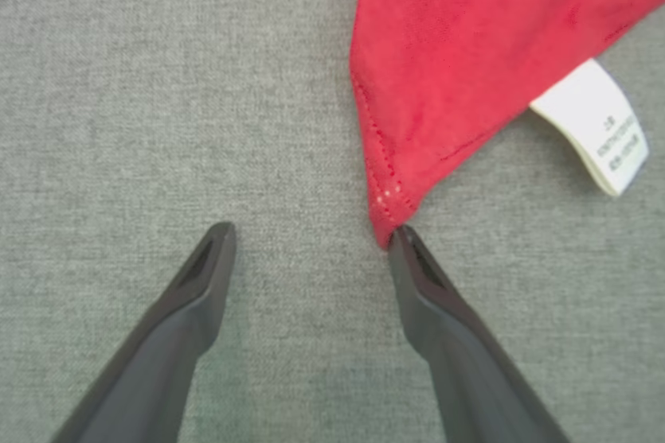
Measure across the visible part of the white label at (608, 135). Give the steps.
True size ≈ 3.2 cm
Edges: (560, 81), (638, 170)
Size in pixels = sqrt((638 - 560)^2 + (170 - 81)^2) = 118 px
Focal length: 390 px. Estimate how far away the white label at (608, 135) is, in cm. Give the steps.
Depth = focal length * true size / size in pixels = 390 * 3.2 / 118 = 10.6 cm
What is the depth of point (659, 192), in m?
0.106
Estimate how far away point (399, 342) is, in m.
0.101
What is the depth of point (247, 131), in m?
0.111
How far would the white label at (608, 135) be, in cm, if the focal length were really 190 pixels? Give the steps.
Depth = focal length * true size / size in pixels = 190 * 3.2 / 118 = 5.2 cm
